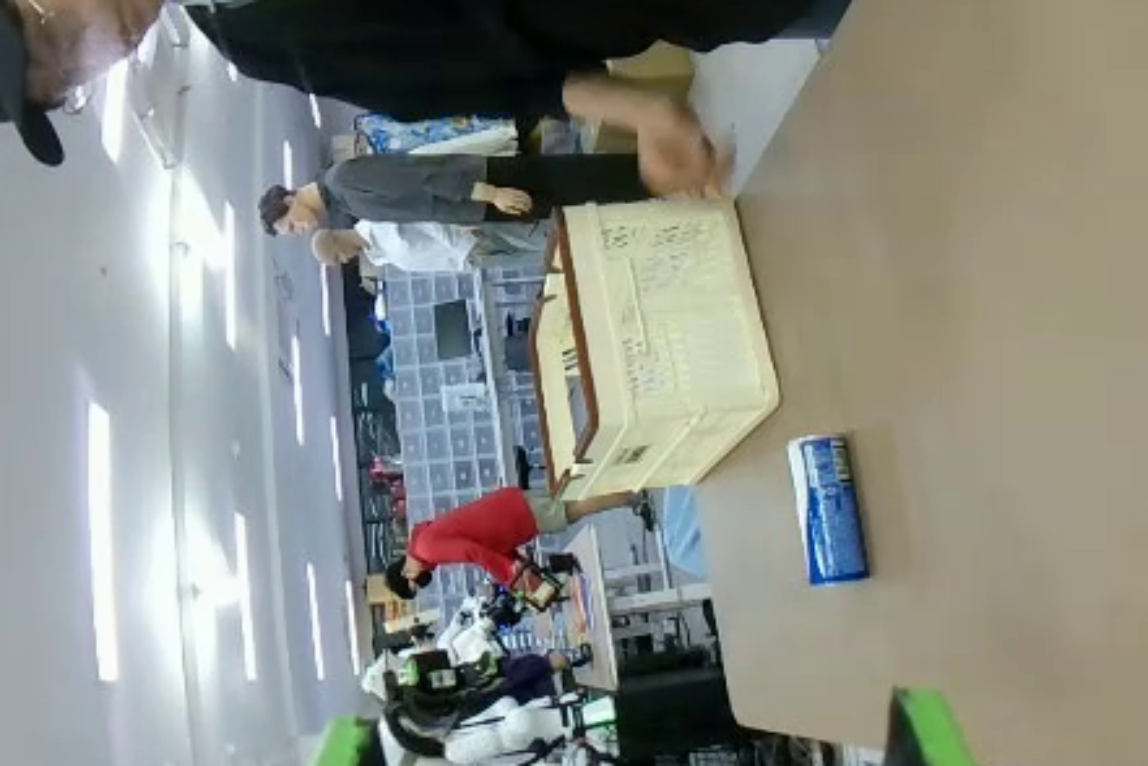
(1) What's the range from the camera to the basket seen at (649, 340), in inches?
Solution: About 37.0 inches.
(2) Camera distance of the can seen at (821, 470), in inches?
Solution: About 31.8 inches.
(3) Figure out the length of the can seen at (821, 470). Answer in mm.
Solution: About 128 millimetres.
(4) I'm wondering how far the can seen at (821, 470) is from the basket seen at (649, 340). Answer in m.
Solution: About 0.230 metres.
